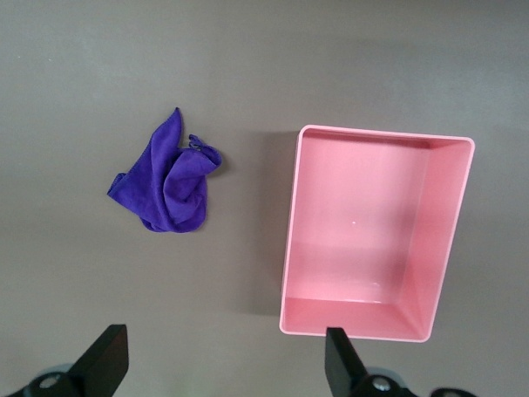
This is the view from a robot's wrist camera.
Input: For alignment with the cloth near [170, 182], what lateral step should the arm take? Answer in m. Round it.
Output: About 0.11 m to the left.
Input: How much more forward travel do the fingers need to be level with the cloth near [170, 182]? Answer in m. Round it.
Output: 0.37 m in the pointing direction.
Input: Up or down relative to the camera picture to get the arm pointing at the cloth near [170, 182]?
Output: Shift up.
